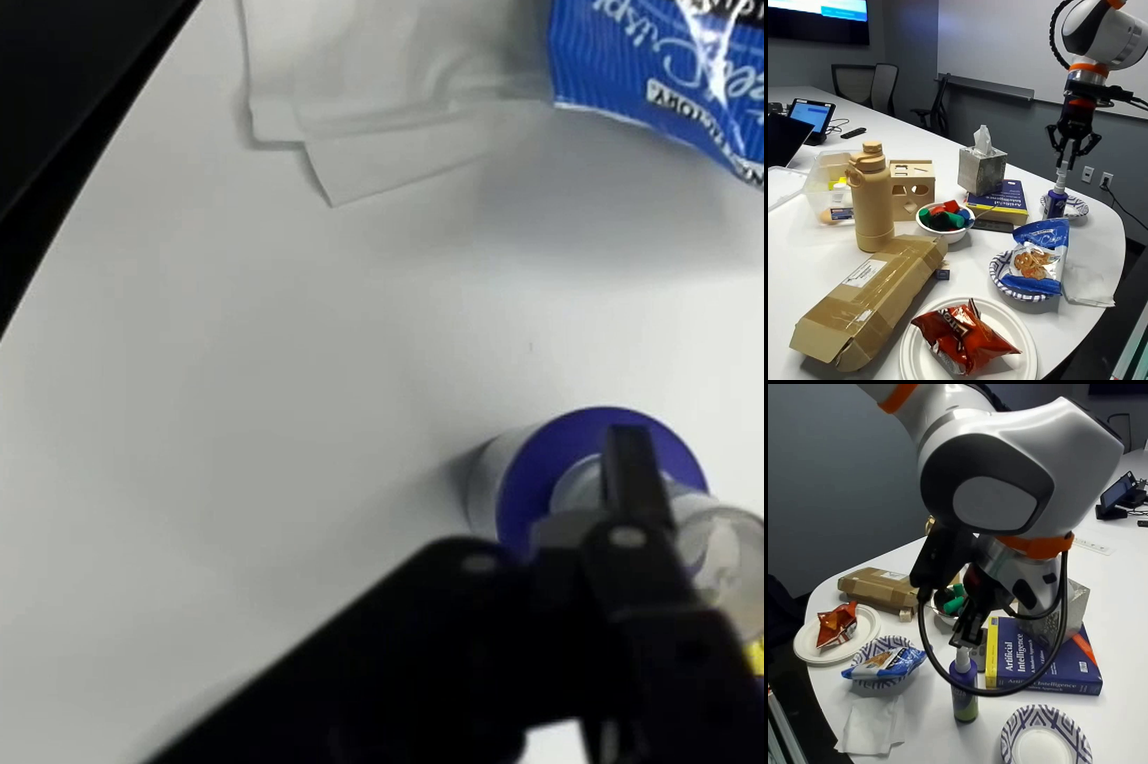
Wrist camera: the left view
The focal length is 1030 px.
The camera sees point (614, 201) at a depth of 0.375 m.
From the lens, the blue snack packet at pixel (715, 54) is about 0.306 m away.
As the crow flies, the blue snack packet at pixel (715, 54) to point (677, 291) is 0.095 m.
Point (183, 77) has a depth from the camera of 0.379 m.
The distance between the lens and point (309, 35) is 0.375 m.
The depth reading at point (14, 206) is 0.375 m.
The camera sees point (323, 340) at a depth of 0.373 m.
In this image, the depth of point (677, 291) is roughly 0.373 m.
